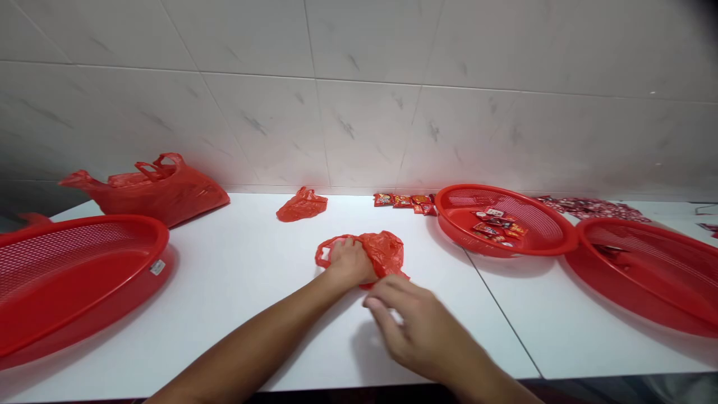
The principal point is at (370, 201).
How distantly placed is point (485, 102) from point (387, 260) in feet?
1.835

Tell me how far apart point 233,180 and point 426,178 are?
2.303 ft

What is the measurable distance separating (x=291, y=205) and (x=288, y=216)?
5.1 centimetres

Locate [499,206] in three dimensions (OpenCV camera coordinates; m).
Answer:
(0.480, 0.024, 0.658)

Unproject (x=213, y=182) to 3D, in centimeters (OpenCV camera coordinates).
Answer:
(-50.2, -8.3, 56.5)

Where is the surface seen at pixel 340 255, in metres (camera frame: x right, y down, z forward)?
(-0.058, 0.140, 0.347)

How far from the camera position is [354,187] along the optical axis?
677 millimetres

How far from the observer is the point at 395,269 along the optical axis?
350 mm

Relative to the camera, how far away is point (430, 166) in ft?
2.045

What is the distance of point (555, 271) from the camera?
0.475 m

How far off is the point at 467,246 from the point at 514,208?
1.059 feet

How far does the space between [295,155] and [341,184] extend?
197mm

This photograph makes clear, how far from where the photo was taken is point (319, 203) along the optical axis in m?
0.598

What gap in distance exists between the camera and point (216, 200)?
579 millimetres

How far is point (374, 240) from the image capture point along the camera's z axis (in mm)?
394

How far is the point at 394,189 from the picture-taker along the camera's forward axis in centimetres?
70.3

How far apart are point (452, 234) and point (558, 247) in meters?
0.230

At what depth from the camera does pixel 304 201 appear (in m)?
0.563
